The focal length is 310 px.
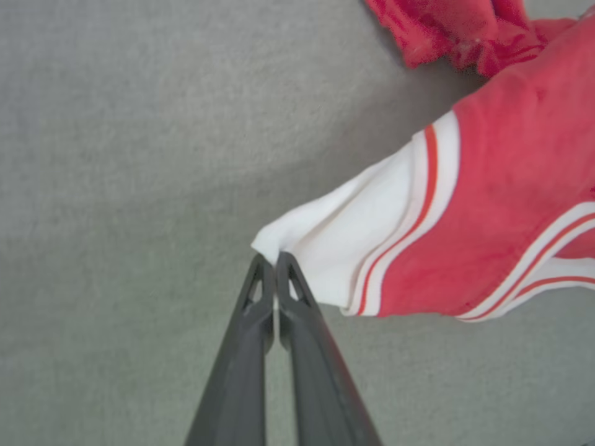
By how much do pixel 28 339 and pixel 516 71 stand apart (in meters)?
0.25

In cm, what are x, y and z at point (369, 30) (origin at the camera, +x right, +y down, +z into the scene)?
(4.5, -11.9, 18.7)

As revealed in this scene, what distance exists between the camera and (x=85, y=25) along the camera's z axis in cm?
15.3

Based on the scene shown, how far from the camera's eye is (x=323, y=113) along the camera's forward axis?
0.17 meters

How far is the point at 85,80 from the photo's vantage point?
149mm

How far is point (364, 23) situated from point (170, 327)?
0.21 metres

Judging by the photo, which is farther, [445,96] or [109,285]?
[445,96]

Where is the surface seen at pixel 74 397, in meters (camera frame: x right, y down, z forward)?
(-0.107, 0.085, 0.138)

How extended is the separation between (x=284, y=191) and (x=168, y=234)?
0.06 metres

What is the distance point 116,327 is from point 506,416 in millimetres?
245

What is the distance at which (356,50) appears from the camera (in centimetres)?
18.3

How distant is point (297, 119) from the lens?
0.555ft

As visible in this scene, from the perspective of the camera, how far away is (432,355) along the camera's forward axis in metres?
0.18

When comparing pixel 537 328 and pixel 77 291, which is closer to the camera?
pixel 77 291

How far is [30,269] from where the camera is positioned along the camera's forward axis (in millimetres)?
136

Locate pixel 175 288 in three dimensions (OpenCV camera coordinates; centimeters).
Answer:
(-6.1, 3.3, 15.0)

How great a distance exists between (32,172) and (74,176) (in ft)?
0.07

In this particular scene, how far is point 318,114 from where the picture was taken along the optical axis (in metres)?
0.17

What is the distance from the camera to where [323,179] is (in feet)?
0.55

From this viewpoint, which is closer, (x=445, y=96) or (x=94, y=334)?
(x=94, y=334)

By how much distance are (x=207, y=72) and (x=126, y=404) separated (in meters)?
0.18
